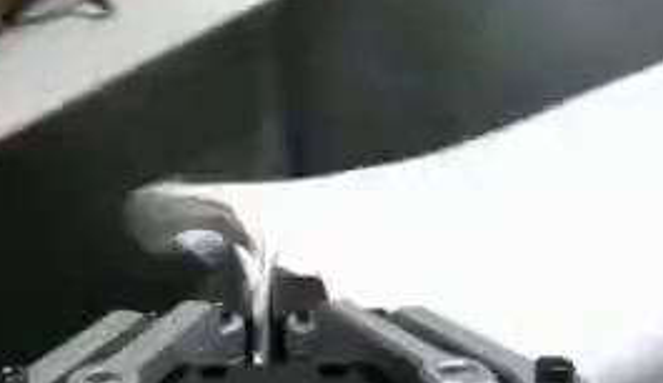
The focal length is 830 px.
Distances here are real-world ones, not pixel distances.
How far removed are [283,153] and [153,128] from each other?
0.14 m

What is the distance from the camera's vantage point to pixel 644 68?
35.0cm

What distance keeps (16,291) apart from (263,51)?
221 mm

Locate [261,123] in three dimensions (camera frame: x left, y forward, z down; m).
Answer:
(0.040, 0.465, -0.039)

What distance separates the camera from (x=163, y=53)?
639mm

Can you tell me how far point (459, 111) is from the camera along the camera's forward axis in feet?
1.27

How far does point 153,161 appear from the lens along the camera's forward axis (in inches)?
19.34

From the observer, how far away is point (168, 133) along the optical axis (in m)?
0.51

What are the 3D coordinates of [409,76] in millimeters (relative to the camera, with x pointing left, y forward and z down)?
(-39, 432, -60)

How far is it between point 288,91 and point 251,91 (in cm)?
3.4

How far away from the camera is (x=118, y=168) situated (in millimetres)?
504

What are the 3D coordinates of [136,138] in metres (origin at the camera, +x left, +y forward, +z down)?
(0.129, 0.532, -0.034)

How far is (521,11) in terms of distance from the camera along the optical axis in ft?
1.42

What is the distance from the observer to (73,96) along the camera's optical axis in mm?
690

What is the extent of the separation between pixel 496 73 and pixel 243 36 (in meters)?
0.24

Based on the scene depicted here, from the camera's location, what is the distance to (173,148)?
491 millimetres
